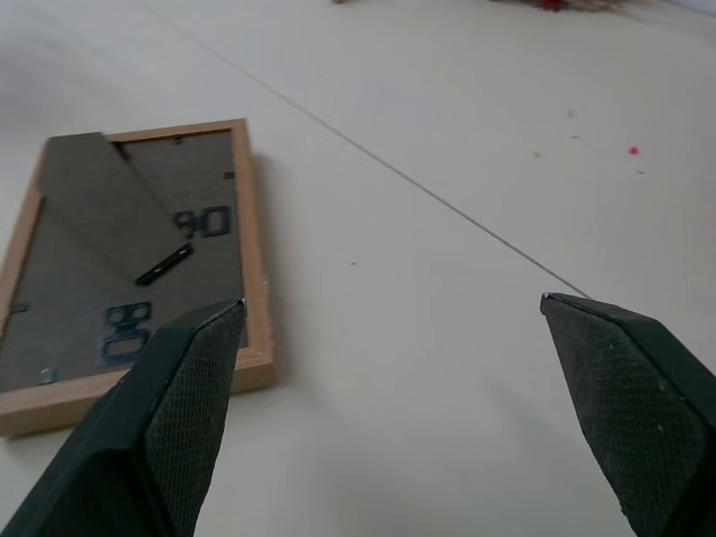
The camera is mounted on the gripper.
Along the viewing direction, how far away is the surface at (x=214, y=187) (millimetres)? 233 mm
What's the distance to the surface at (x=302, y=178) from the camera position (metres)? 0.273 m
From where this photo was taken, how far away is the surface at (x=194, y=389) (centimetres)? 7.2 cm
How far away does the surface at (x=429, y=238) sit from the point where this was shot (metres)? 0.243 m
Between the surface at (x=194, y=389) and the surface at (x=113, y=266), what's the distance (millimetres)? 153 mm
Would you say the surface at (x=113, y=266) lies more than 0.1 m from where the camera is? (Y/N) Y
